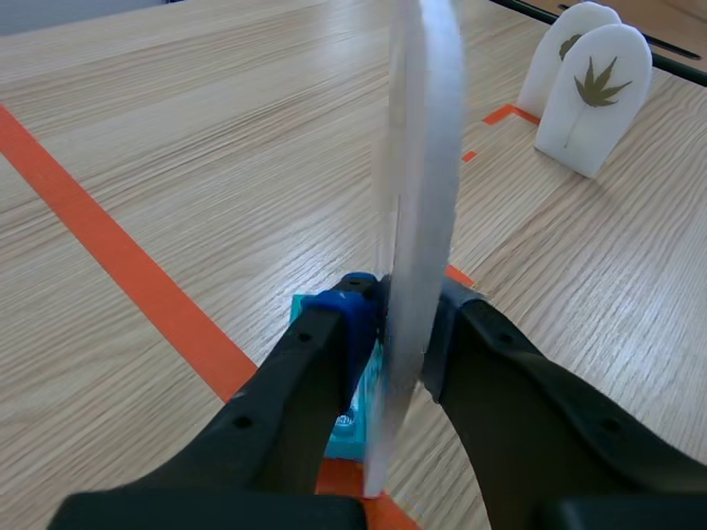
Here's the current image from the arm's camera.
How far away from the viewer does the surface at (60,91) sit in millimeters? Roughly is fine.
around 300 millimetres
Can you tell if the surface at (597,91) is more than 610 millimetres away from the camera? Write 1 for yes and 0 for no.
0
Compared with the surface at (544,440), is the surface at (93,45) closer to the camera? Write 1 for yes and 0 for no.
0
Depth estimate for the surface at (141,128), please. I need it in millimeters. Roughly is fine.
around 284 millimetres
